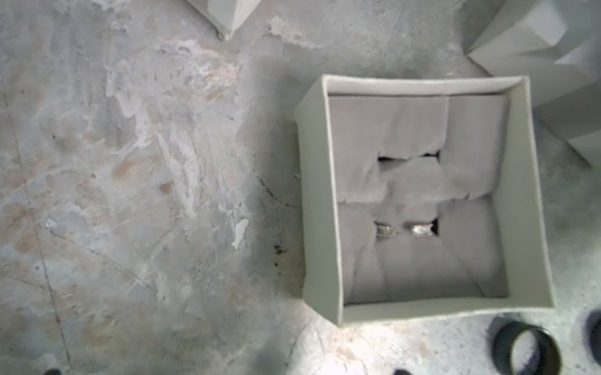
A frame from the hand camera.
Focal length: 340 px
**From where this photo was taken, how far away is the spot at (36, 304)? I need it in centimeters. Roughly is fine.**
10 centimeters.

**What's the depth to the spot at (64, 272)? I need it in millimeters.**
106 millimeters.

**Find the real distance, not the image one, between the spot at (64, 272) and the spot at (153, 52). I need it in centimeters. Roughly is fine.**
9 centimeters.

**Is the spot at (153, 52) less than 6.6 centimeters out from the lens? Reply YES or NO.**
NO.

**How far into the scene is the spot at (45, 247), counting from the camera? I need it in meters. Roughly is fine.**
0.10 meters.

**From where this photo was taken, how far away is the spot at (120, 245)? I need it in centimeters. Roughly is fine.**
11 centimeters.

